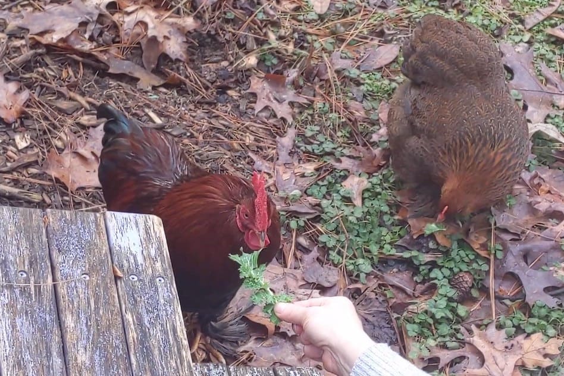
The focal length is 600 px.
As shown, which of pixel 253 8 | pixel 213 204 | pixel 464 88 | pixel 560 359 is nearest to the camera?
pixel 213 204

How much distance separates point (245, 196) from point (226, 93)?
71.3 inches

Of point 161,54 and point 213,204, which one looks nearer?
point 213,204

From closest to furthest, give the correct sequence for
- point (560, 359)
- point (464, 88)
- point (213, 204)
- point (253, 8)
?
point (213, 204), point (560, 359), point (464, 88), point (253, 8)

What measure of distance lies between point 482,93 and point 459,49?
30cm

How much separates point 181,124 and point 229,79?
567 millimetres

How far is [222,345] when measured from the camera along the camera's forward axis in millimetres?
3018

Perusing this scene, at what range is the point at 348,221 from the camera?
360cm

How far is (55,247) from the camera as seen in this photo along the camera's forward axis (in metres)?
1.37

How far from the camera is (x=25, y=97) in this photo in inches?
141

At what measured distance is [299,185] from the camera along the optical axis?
373cm

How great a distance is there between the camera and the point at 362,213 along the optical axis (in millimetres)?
3658

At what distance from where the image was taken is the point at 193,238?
8.19ft

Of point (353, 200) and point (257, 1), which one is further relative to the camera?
point (257, 1)

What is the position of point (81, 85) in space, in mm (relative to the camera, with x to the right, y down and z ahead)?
(-1280, -650, 3826)

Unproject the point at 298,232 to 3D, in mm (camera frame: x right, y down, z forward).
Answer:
(96, 263, 3516)

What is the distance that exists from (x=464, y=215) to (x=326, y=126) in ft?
3.62

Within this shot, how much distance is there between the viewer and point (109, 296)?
133 cm

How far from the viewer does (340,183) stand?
3811 mm

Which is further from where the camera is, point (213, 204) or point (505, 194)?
point (505, 194)

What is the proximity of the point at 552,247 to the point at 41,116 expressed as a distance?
3.16m

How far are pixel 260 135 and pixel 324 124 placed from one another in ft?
1.54

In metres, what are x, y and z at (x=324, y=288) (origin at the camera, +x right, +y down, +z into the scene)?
(0.23, 0.55, 3.28)
